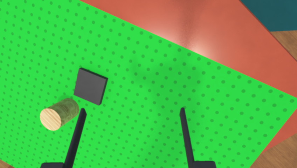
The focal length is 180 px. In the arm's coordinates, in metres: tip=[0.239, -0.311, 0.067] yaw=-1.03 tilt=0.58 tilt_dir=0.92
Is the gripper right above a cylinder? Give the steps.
Cylinder: at (59, 113)
Where the gripper would land: (161, 72)
Gap right in the image ≈ -0.166 m
Gap up in the image ≈ -0.070 m
Image right, in the arm's axes = (cos(yaw), sin(yaw)) = (cos(-1.03), sin(-1.03)) = (0.515, -0.857)
Image up, in the arm's axes = (-sin(yaw), cos(yaw)) = (0.857, 0.515)
Move = gap right × image right + gap up × image up = -0.166 × (0.515, -0.857) + (-0.070) × (0.857, 0.515) = (-0.145, 0.106) m
Target = tip + move = (0.239, -0.311) + (-0.145, 0.106) = (0.094, -0.205) m
Distance to move = √((-0.145)² + 0.106²) = 0.180 m
Lined up (within 0.02 m)? 0.180 ≥ 0.02, so no
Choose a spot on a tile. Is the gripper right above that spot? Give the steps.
Tile: at (90, 86)
Where the gripper would land: (161, 72)
Gap right in the image ≈ -0.127 m
Gap up in the image ≈ -0.030 m
Image right, in the arm's axes = (cos(yaw), sin(yaw)) = (cos(-1.03), sin(-1.03)) = (0.515, -0.857)
Image up, in the arm's axes = (-sin(yaw), cos(yaw)) = (0.857, 0.515)
Move = gap right × image right + gap up × image up = -0.127 × (0.515, -0.857) + (-0.030) × (0.857, 0.515) = (-0.091, 0.093) m
Target = tip + move = (0.239, -0.311) + (-0.091, 0.093) = (0.148, -0.218) m
Distance to move = √((-0.091)² + 0.093²) = 0.130 m
Lined up (within 0.02 m)? 0.130 ≥ 0.02, so no
